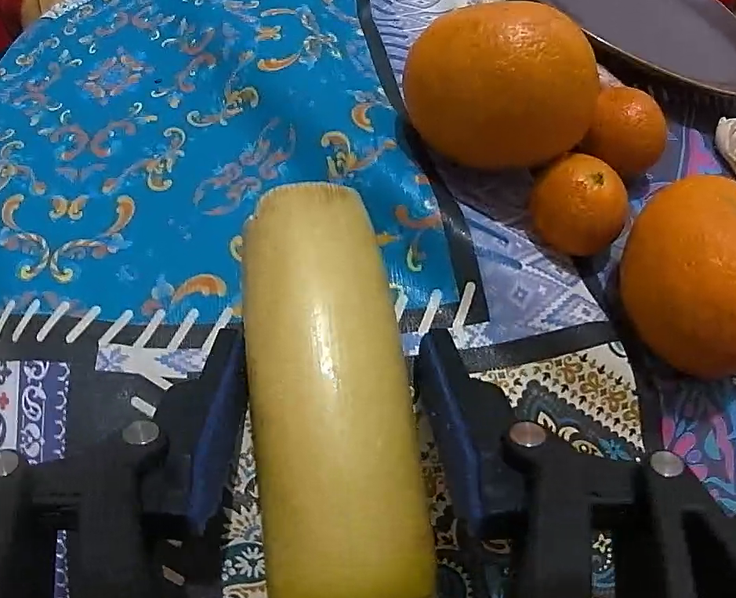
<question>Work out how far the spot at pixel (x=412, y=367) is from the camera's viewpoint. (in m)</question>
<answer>0.127</answer>
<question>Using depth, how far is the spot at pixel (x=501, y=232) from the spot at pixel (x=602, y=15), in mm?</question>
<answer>186</answer>
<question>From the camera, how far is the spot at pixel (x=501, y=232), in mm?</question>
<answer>145</answer>
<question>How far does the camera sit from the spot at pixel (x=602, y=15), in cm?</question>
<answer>22.1</answer>
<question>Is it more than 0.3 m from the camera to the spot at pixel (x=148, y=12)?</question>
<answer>no</answer>
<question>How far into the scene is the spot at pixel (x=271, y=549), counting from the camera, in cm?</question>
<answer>8.6</answer>
